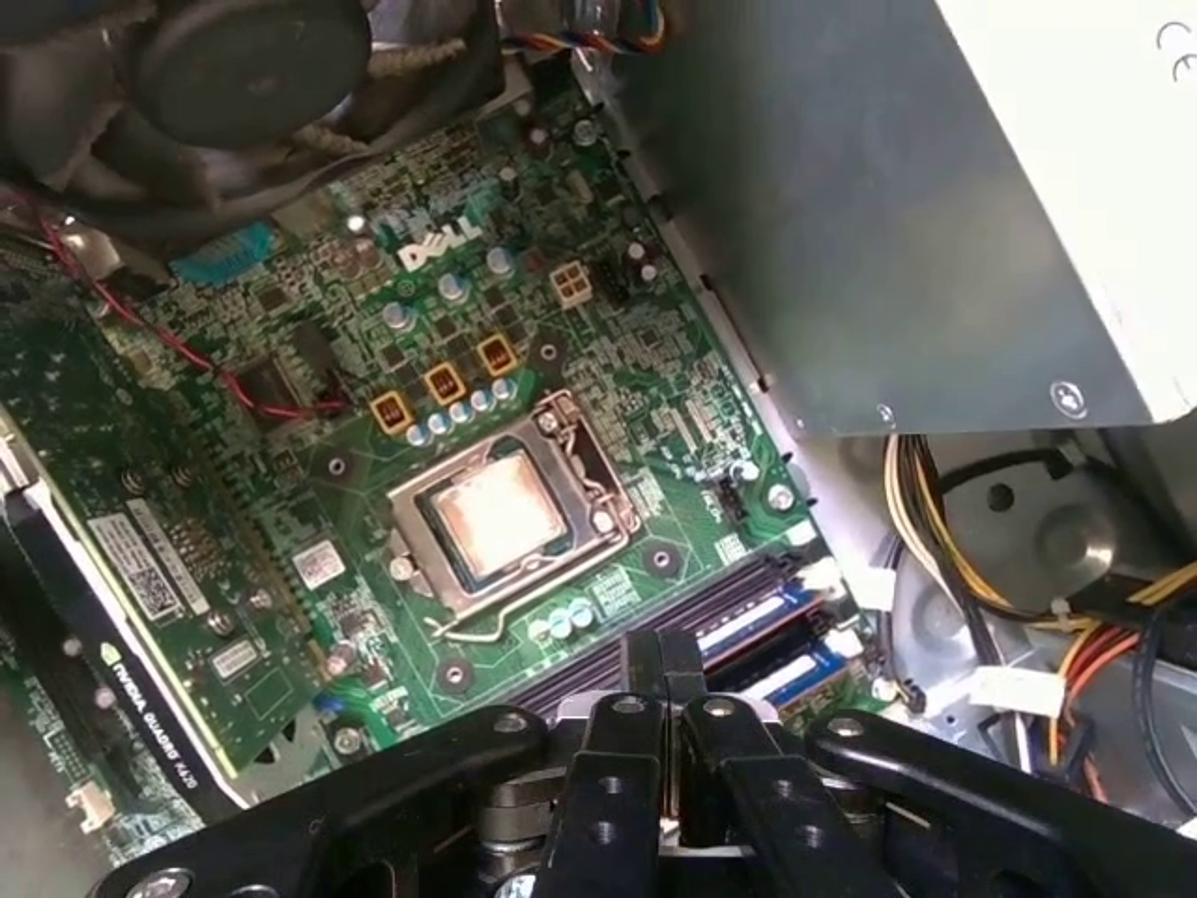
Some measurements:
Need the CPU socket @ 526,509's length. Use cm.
around 7.3 cm
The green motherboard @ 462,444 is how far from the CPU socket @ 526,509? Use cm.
around 2.9 cm
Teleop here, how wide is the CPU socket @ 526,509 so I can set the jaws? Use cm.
around 5.0 cm
